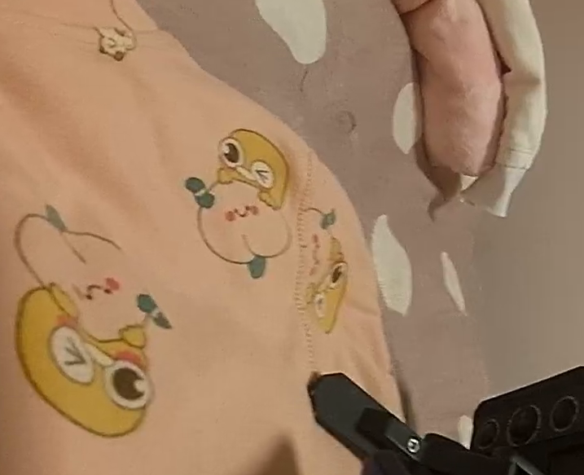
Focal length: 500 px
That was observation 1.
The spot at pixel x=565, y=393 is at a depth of 21.2 centimeters.
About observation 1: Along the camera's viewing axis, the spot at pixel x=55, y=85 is 10.3 centimeters out.
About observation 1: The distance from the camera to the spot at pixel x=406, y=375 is 29.2 centimeters.
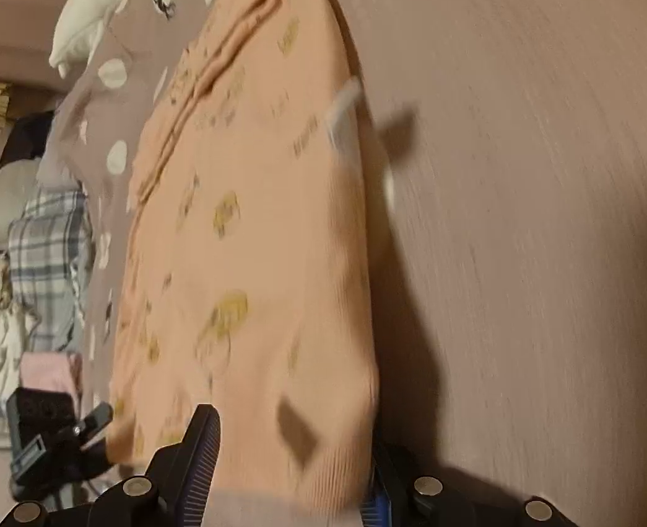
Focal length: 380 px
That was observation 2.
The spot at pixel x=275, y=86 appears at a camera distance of 16.7 centimeters.
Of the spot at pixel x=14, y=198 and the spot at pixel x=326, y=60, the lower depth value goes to the spot at pixel x=326, y=60.
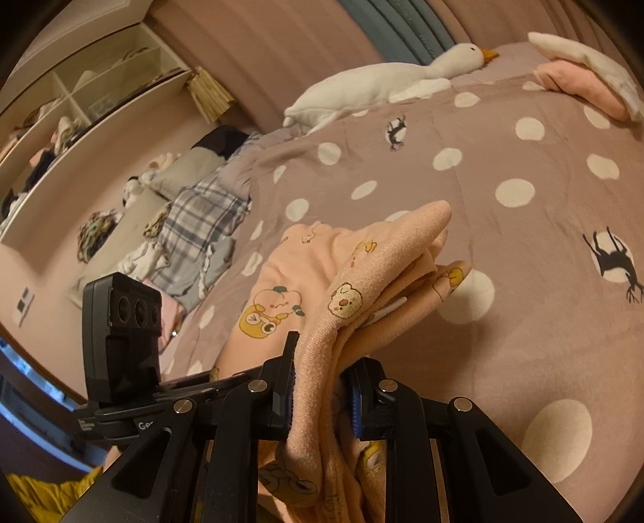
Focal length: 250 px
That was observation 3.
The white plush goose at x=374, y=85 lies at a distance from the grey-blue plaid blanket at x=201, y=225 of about 76.6 centimeters.
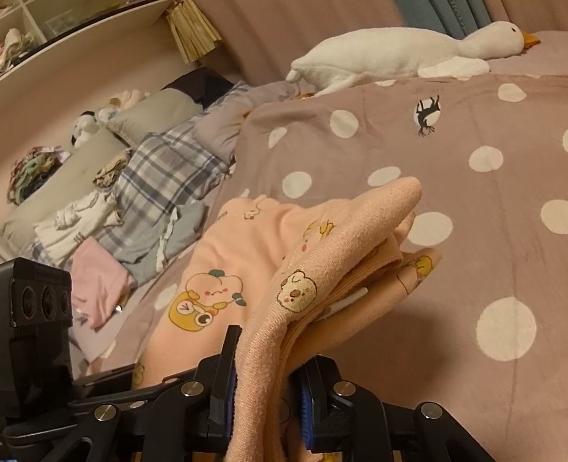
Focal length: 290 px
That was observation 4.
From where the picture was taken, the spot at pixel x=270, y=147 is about 68.4 centimeters away.
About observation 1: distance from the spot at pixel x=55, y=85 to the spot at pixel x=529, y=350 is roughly 104.0 centimeters
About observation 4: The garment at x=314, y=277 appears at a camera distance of 8.1 centimeters.
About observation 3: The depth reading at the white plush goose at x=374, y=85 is 55.0 centimeters.
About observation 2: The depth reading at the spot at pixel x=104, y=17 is 57.3 centimeters.
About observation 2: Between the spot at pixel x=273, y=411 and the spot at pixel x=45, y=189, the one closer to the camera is the spot at pixel x=273, y=411.
